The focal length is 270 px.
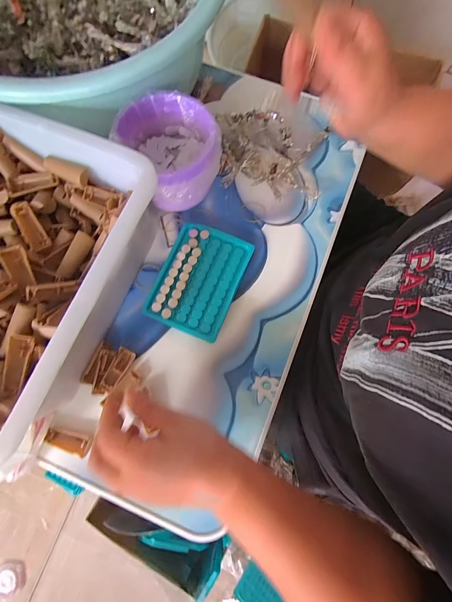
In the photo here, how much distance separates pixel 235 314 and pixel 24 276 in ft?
0.72

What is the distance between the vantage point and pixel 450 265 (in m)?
0.19

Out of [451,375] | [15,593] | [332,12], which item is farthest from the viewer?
[15,593]

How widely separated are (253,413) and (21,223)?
0.32 meters

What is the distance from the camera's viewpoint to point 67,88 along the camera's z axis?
9.89 inches

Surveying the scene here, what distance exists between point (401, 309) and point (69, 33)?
18.58 inches

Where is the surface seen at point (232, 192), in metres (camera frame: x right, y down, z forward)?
(0.009, -0.147, 0.365)

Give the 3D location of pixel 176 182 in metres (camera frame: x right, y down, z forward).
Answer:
(-0.052, -0.124, 0.284)

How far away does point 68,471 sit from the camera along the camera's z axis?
0.29m

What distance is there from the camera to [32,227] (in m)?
0.28

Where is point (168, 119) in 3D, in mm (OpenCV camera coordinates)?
(-68, -217, 322)

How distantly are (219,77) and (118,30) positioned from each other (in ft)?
0.49

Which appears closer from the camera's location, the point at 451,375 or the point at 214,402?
the point at 451,375

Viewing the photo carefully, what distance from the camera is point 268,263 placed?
13.34 inches

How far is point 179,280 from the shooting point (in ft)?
1.07

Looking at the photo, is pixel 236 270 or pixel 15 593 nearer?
pixel 236 270

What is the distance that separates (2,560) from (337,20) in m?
1.22

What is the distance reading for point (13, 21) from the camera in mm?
316

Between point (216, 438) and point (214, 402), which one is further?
point (214, 402)

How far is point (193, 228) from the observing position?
0.34m

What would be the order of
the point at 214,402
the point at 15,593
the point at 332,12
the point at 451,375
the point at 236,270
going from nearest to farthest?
the point at 451,375
the point at 332,12
the point at 214,402
the point at 236,270
the point at 15,593

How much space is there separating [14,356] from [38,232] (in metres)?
0.13

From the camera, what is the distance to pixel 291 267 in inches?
13.34
